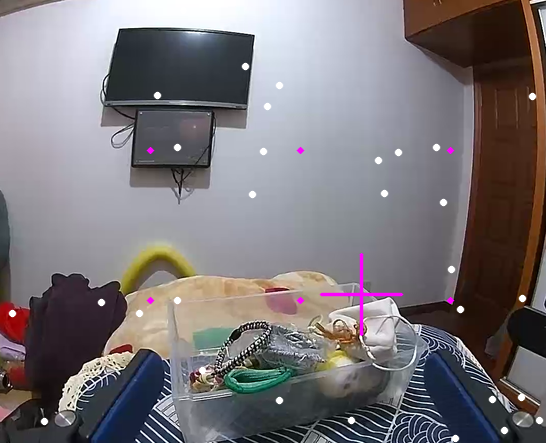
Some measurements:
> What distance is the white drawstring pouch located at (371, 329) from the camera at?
~1 ft
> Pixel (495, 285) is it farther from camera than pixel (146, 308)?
yes
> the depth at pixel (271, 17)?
~5 ft
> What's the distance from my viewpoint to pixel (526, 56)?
~5 ft
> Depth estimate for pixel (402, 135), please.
~6 ft
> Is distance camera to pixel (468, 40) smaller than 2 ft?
no
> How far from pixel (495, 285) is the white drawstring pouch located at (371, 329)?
~7 ft
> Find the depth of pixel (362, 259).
~6 ft
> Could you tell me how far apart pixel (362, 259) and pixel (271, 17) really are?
~5 ft
